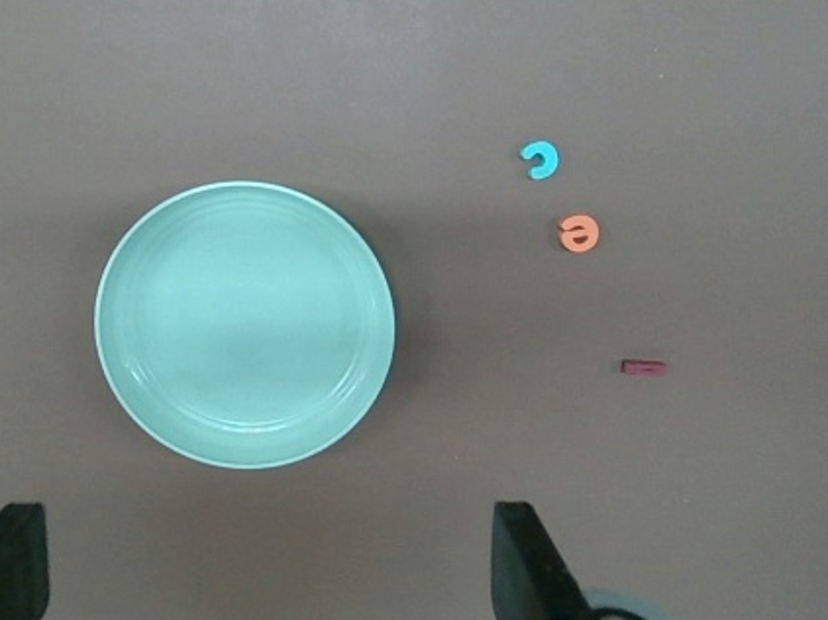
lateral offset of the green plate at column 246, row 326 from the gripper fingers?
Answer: 1.6in to the left
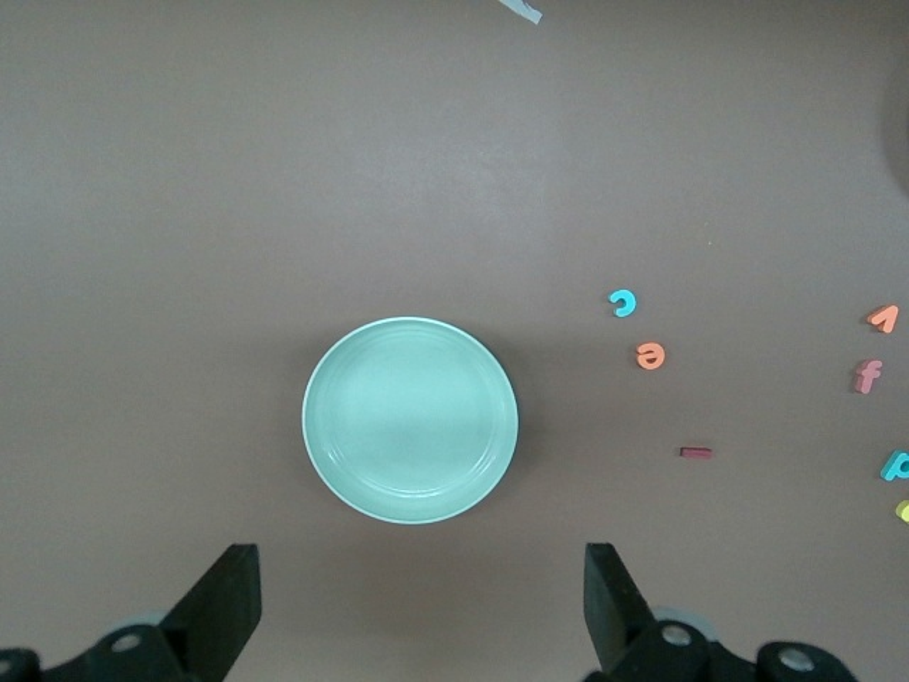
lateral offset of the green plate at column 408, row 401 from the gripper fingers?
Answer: 1.5in to the left
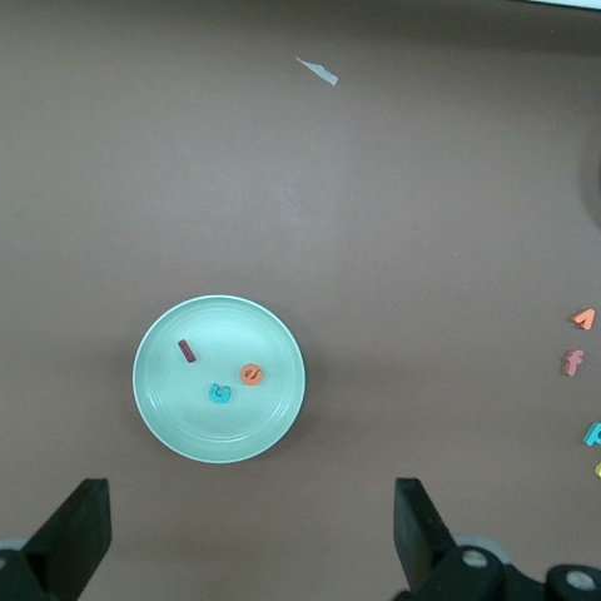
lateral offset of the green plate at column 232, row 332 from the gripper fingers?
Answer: 2.1in to the left
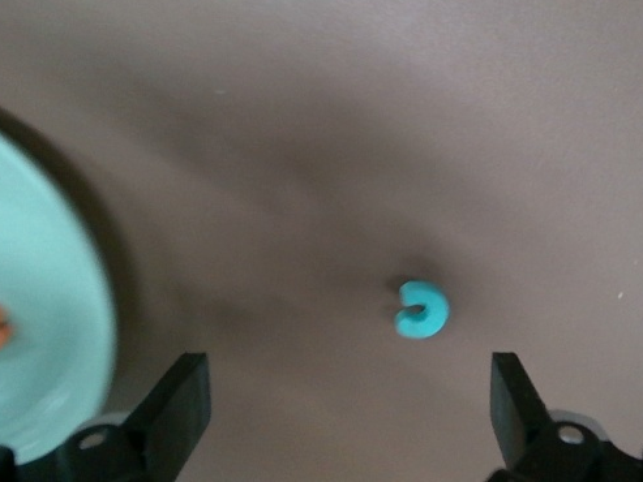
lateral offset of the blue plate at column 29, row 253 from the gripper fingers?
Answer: 5.4in to the left
